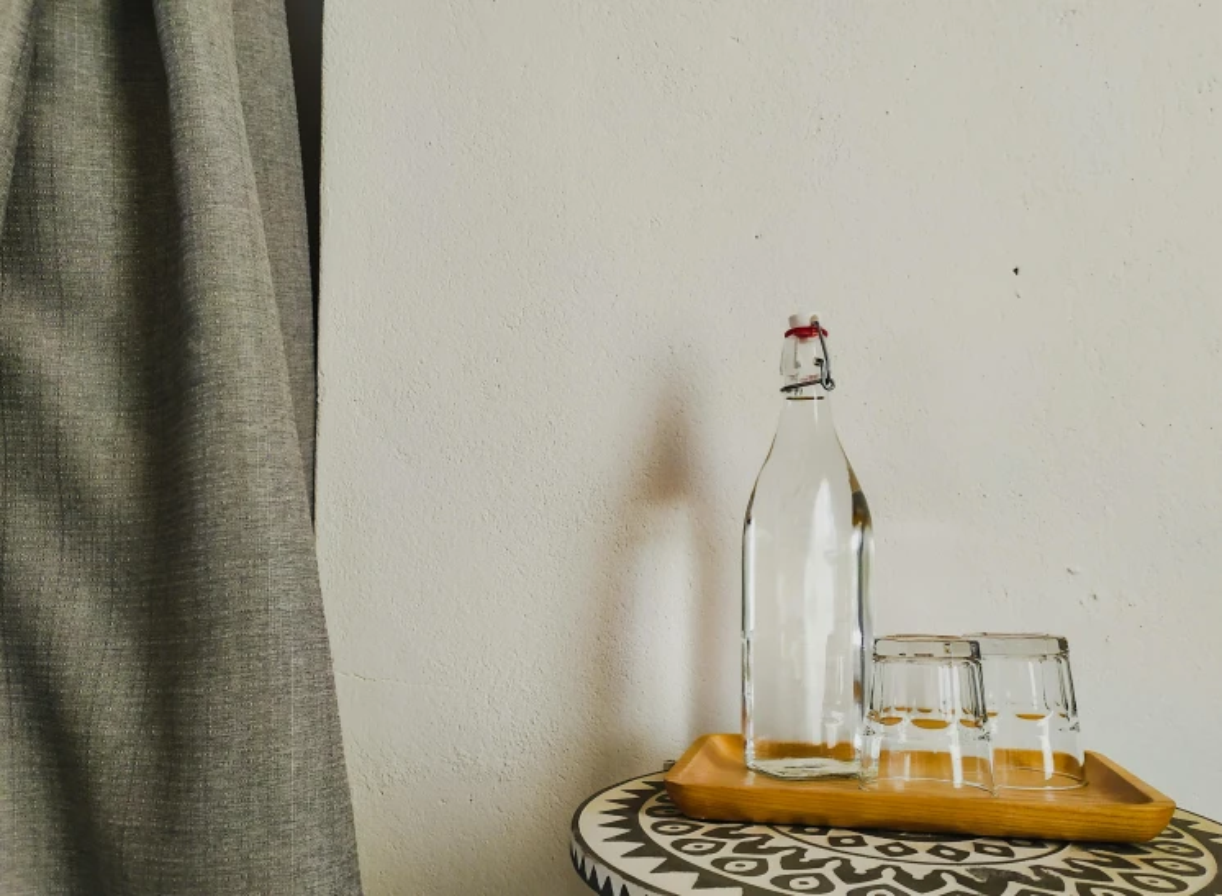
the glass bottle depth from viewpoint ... 934 millimeters
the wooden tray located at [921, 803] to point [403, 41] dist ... 796 millimeters
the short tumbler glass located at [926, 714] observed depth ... 859 millimeters
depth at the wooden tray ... 826 millimeters
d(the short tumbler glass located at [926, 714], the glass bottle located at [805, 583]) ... 129 millimeters
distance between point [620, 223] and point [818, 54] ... 213 millimeters
